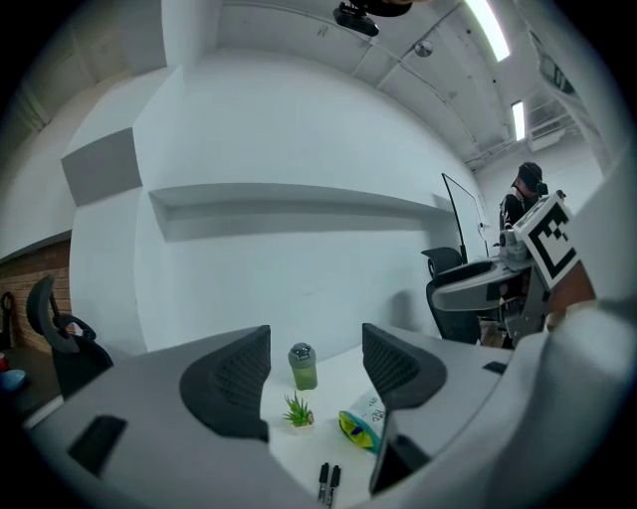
Prompt: The point at [252, 229] is how far from the camera?
A: 18.6 cm
B: 10.2 cm
C: 61.4 cm
D: 33.8 cm
Response: C

Prompt: what depth is the point at [280, 140] at
A: 34.4 cm
B: 55.4 cm
Response: B

Prompt: Distance from camera: which is greater, the point at [245, 281] or the point at [444, 165]?
A: the point at [444, 165]
B: the point at [245, 281]
Response: A

